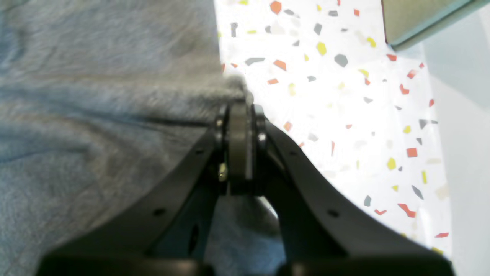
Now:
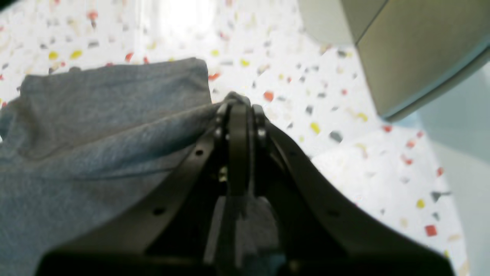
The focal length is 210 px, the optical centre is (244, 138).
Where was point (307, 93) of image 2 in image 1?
[318, 9]
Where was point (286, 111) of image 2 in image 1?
[293, 27]
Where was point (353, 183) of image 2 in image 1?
[351, 107]
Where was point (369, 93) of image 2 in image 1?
[382, 17]
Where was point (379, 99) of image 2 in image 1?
[391, 24]
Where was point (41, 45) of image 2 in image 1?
out of view
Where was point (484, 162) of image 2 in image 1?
[473, 98]
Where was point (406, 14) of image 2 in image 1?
out of view
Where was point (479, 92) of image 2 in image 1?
[485, 30]
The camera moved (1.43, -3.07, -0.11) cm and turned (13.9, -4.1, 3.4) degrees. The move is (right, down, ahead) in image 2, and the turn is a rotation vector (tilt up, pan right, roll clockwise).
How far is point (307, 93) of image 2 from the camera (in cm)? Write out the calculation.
Same point in image 1: (318, 9)
Lens distortion: small
Corrected for the turn = (318, 9) rotated by (-13.9, 4.1, -3.4) degrees = (320, 65)
Disparity in y = 65 - 93 = -28 px
Pixels from centre = 65 - 138 = -73 px
Depth = (focal length * move down - pixels from centre * move ahead) / disparity = (210 * (-3.07) - (-73) * (-0.11)) / (-28) = (-644.7 - 8.03) / (-28) = -652.73 / (-28) = 23.3 cm
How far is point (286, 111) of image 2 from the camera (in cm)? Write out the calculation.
Same point in image 1: (293, 27)
Lens distortion: small
Corrected for the turn = (293, 27) rotated by (-13.9, 4.1, -3.4) degrees = (299, 82)
Disparity in y = 82 - 111 = -29 px
Pixels from centre = 82 - 138 = -56 px
Depth = (focal length * move down - pixels from centre * move ahead) / disparity = (210 * (-3.07) - (-56) * (-0.11)) / (-29) = (-644.7 - 6.16) / (-29) = -650.86 / (-29) = 22.4 cm
